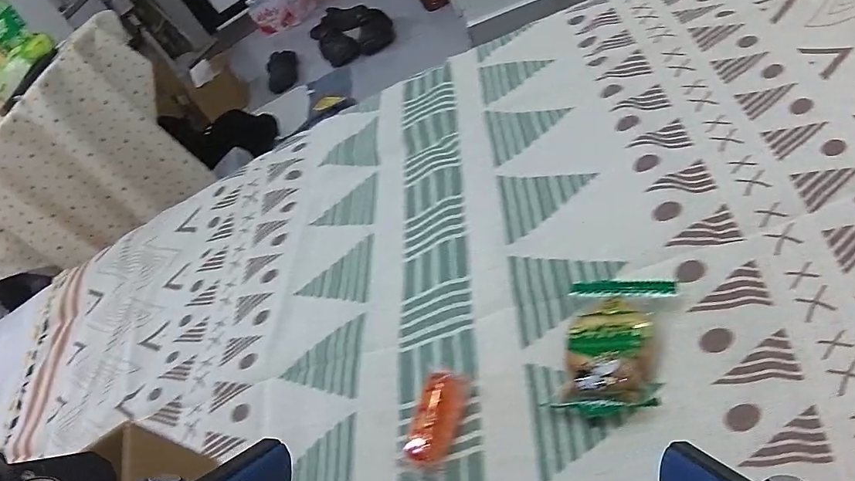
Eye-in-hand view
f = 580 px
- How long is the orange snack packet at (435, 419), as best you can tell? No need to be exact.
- 6 cm
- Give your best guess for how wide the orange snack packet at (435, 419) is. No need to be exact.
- 3 cm
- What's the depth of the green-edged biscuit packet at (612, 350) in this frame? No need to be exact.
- 28 cm
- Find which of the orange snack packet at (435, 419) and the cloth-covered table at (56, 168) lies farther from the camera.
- The cloth-covered table
